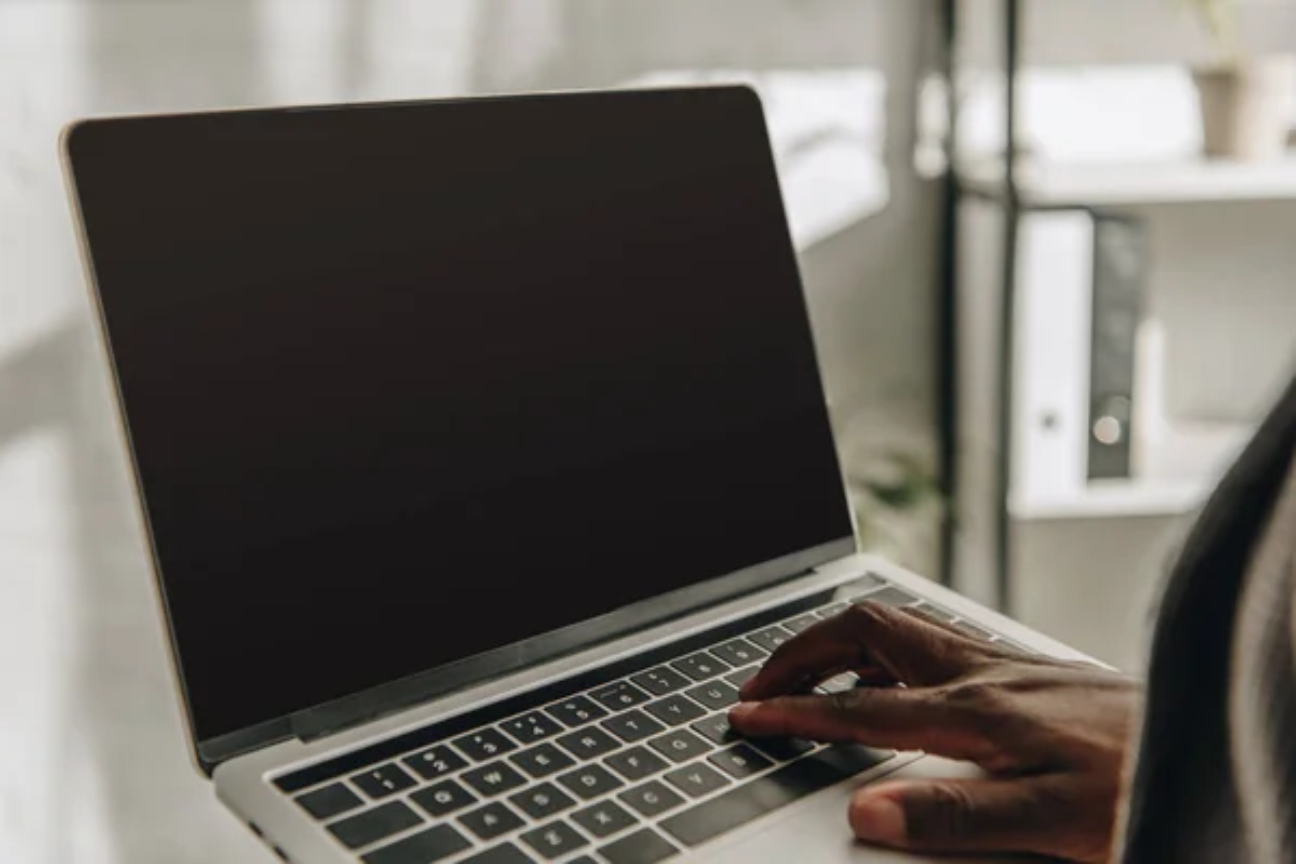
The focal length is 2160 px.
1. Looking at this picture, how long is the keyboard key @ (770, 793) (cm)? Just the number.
8.3
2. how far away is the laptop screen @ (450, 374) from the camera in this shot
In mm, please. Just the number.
829
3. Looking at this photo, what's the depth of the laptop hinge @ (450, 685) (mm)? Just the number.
801
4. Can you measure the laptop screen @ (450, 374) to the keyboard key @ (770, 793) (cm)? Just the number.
20.5
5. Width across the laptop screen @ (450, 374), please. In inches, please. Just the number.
10.3
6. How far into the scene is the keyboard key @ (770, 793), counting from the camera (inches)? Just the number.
29.5
